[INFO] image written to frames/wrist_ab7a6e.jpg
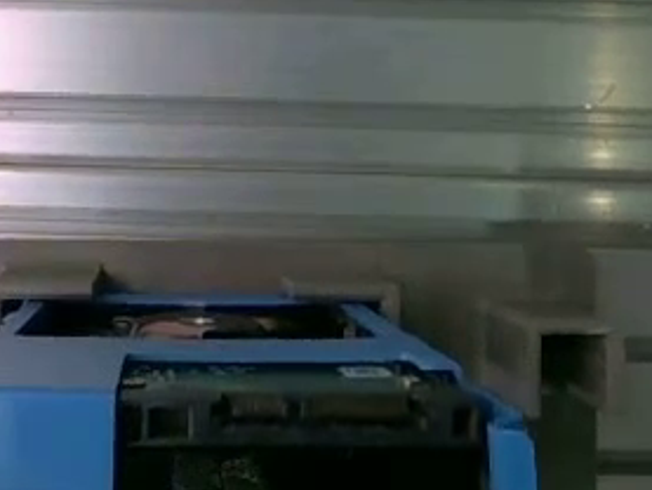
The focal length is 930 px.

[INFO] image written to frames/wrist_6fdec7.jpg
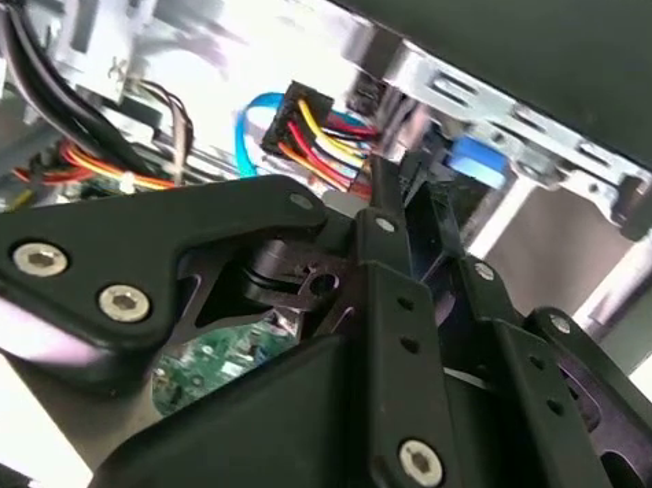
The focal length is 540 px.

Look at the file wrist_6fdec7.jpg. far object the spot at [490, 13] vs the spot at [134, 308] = the spot at [490, 13]
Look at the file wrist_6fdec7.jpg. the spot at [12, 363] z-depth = 69 millimetres
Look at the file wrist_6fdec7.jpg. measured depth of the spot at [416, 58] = 139 millimetres
